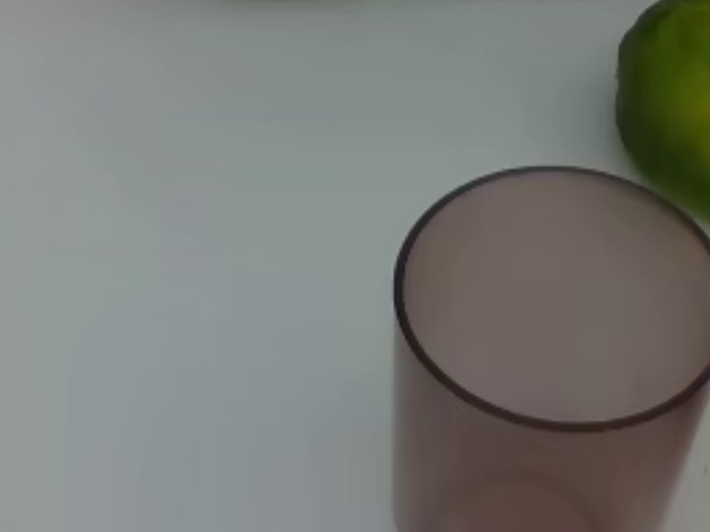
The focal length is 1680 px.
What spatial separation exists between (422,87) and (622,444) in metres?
0.209

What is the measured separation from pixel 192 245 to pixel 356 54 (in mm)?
89

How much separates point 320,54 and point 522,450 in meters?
0.218

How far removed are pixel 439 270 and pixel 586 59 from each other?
184 millimetres

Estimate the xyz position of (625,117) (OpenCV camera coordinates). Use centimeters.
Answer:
(7.5, -4.1, 46.7)

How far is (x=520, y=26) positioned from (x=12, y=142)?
6.20 inches

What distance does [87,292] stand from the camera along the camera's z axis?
44.6cm

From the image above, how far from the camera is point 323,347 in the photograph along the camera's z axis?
0.437 meters

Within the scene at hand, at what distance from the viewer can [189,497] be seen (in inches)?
15.99

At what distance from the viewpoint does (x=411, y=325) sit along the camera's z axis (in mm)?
335

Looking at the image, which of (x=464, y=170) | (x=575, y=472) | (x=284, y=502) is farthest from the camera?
(x=464, y=170)

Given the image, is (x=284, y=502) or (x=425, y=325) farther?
(x=284, y=502)

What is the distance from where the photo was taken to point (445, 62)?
0.507 m

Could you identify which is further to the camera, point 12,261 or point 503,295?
point 12,261

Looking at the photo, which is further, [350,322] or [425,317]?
[350,322]

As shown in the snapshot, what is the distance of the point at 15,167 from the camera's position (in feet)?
1.553

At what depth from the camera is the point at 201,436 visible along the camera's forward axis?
1.370ft

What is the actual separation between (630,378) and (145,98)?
0.648 ft

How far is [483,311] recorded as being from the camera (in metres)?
0.355

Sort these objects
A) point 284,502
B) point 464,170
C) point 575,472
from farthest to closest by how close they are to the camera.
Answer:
point 464,170
point 284,502
point 575,472

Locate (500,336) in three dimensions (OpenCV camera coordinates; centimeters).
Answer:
(3.1, 1.5, 35.8)

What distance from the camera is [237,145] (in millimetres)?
482

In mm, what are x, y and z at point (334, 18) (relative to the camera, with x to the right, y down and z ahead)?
(-6, -76, 518)
